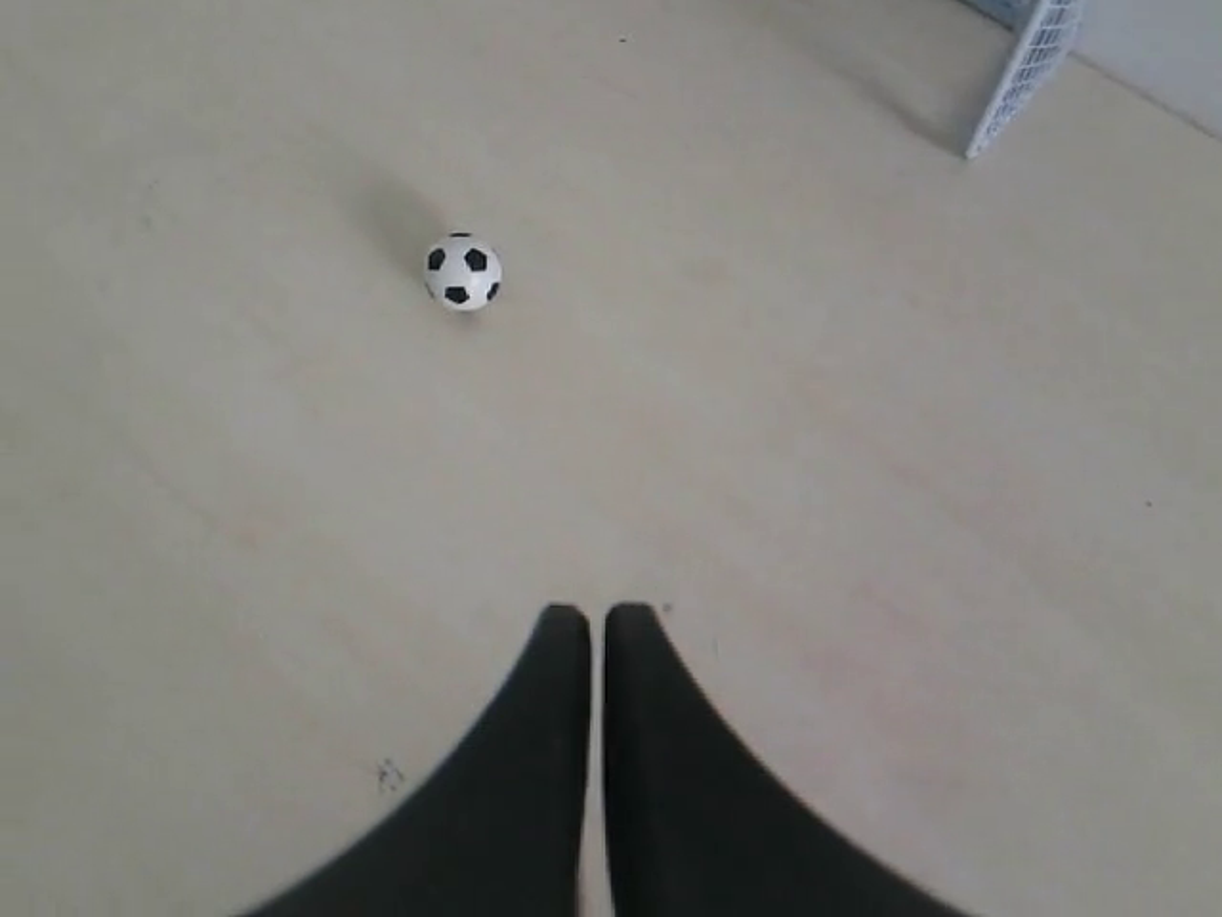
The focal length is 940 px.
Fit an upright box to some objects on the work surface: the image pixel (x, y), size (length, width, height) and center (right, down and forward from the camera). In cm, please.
1. black and white ball: [463, 270]; [3.1, 2.8, 3.3]; [-6.6, -8.0, 42.5] cm

